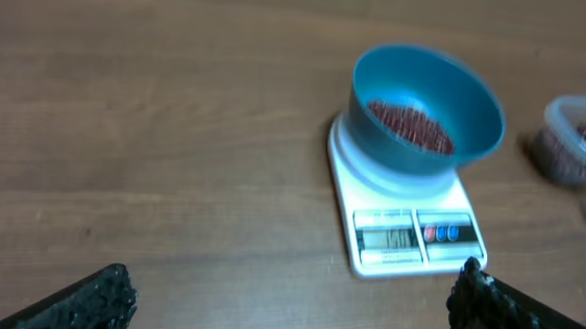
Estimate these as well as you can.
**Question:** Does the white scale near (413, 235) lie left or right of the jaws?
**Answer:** In the photo, the white scale near (413, 235) is found to the right of the gripper.

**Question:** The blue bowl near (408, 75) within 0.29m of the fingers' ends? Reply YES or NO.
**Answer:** NO

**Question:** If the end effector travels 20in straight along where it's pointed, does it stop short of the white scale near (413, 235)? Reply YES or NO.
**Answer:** NO

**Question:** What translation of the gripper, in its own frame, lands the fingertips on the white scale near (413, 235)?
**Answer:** In the end effector's own frame, reaching the white scale near (413, 235) takes a move of 0.118m right, 0.149m down and 0.212m forward.

